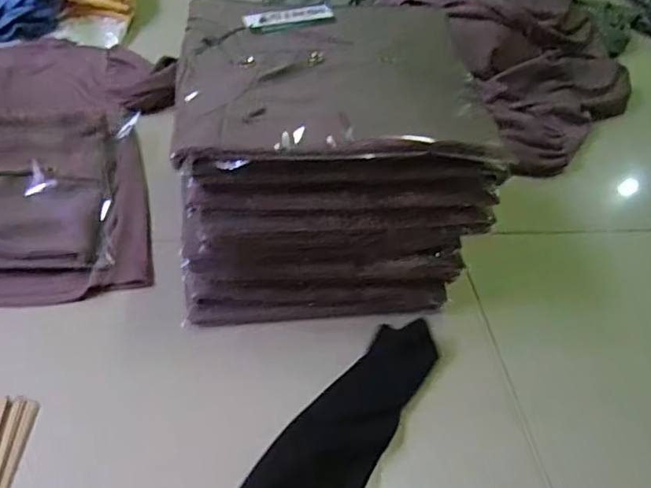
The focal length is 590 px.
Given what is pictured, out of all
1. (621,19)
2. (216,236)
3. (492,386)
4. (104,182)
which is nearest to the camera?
(216,236)

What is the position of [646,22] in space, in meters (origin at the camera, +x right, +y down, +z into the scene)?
(0.603, -0.419, 1.194)

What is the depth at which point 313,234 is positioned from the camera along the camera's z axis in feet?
1.826

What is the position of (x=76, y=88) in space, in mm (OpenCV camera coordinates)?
(-361, -225, 825)

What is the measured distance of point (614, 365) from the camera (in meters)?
0.746

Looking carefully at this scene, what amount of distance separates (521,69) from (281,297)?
1.831ft

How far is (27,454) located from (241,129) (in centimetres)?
33.4

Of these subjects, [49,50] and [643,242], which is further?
[49,50]

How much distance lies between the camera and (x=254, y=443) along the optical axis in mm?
551

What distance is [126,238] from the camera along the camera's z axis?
64.5 centimetres

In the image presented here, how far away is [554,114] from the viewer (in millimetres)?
901

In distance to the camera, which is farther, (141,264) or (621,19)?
(621,19)

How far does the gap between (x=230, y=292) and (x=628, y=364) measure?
0.494m

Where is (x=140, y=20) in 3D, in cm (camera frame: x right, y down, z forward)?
(-31.6, -38.1, 98.3)

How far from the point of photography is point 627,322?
0.750 m

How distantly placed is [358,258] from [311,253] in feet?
0.160

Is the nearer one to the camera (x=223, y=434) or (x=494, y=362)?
(x=223, y=434)

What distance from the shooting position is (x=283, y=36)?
0.575m

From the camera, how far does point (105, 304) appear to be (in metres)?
0.596

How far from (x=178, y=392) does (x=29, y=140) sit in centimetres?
38.5

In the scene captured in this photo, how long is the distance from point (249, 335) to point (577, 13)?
844 mm

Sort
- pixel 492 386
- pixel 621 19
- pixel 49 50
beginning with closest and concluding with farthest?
pixel 492 386 < pixel 49 50 < pixel 621 19

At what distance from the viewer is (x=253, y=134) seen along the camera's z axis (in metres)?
0.475
